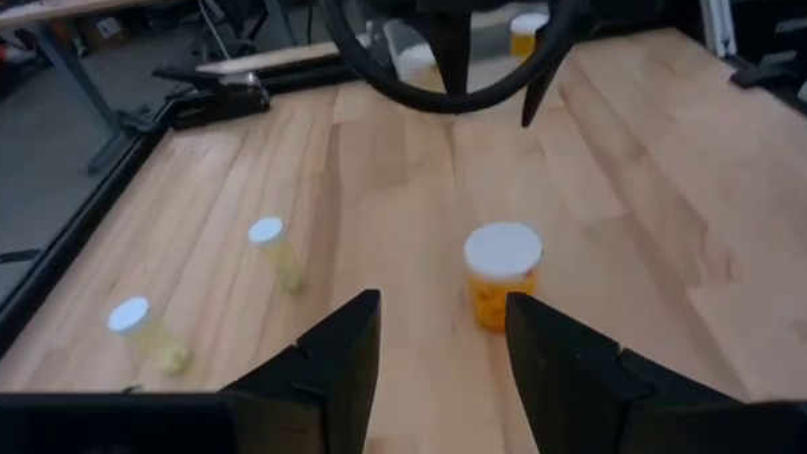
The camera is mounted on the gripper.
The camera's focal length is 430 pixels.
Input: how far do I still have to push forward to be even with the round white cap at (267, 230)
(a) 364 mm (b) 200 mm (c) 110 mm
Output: (b) 200 mm
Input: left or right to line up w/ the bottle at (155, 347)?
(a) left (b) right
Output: (a) left
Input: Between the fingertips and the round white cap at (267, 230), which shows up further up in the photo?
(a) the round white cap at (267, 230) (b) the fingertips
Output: (a) the round white cap at (267, 230)
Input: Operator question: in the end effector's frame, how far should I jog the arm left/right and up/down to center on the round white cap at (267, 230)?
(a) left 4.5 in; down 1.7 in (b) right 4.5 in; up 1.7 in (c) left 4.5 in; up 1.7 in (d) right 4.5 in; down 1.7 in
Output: (a) left 4.5 in; down 1.7 in
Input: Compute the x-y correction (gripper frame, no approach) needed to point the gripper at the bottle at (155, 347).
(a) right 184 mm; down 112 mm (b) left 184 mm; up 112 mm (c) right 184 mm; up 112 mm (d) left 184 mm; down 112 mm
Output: (d) left 184 mm; down 112 mm
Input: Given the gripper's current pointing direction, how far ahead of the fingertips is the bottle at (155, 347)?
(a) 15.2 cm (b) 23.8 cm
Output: (a) 15.2 cm
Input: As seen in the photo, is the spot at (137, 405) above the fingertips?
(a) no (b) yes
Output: (a) no
